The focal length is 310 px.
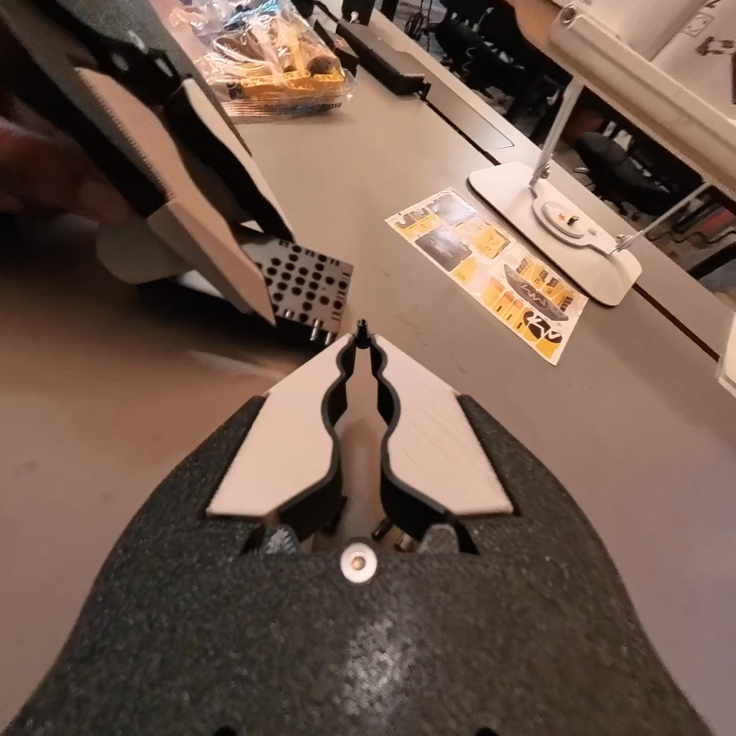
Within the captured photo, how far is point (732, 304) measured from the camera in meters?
2.440

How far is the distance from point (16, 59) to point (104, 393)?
0.113m

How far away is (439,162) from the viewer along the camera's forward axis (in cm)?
36.7

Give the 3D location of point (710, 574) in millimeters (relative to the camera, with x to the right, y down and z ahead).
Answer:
(224, 135, 202)

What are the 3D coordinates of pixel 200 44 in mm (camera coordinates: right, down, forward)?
(-147, -285, 272)

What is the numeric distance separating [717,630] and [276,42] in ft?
1.798

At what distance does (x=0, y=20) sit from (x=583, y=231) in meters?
0.467

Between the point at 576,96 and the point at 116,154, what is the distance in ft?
1.314

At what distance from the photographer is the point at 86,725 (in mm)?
37

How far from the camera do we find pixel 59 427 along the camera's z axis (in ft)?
0.424

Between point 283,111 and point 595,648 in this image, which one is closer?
point 595,648

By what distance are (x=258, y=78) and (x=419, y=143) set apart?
0.614ft

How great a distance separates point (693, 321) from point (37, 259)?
617 mm

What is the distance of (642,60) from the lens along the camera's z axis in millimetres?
221

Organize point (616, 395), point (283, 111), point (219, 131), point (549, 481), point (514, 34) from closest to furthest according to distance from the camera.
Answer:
point (549, 481) → point (219, 131) → point (616, 395) → point (283, 111) → point (514, 34)

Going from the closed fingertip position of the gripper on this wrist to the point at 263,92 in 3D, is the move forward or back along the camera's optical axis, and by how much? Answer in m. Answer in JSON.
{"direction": "forward", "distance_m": 0.127}

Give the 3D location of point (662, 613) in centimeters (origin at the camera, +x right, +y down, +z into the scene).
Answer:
(16.9, 14.1, 17.8)

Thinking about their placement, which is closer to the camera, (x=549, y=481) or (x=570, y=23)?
(x=549, y=481)

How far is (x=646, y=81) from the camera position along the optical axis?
8.80 inches

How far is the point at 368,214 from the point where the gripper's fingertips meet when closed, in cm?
16.9

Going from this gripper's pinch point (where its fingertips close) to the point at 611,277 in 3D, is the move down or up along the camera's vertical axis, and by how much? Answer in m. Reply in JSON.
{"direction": "up", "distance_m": 0.091}

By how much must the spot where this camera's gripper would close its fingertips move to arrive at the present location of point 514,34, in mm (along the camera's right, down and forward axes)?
(642, -1449, 1203)

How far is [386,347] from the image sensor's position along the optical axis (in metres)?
0.122

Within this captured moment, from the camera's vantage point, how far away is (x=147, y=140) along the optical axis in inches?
4.32

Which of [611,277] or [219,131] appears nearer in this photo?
[219,131]

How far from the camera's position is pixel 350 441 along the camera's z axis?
0.550 feet

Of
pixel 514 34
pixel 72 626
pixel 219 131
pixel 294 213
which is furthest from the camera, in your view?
pixel 514 34
